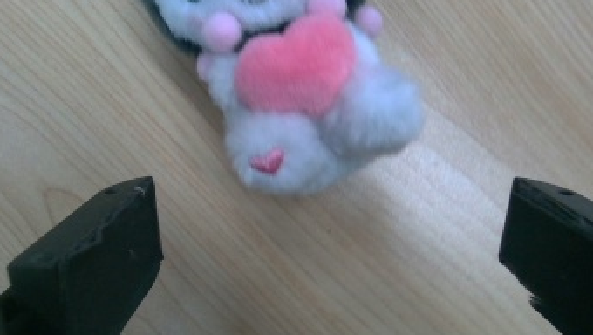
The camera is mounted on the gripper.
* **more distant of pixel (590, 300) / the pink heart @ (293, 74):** The pink heart @ (293, 74).
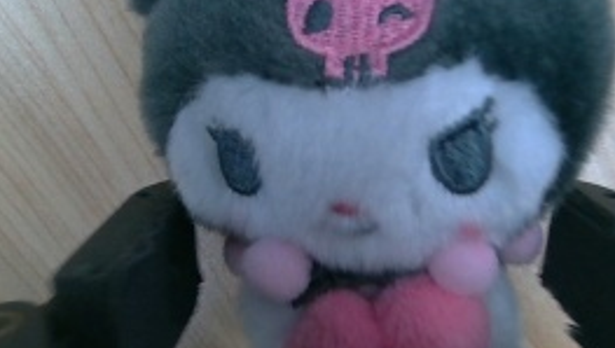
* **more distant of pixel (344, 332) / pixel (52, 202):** Pixel (52, 202).
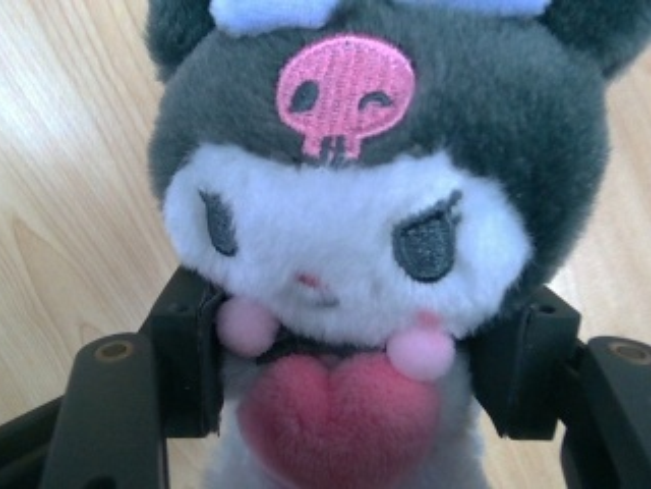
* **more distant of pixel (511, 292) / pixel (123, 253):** Pixel (123, 253).
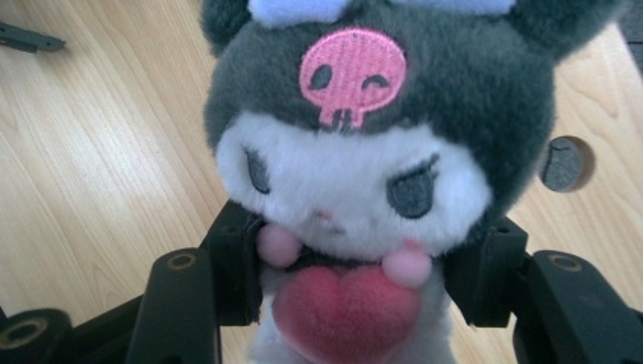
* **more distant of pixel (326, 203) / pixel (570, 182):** Pixel (570, 182).
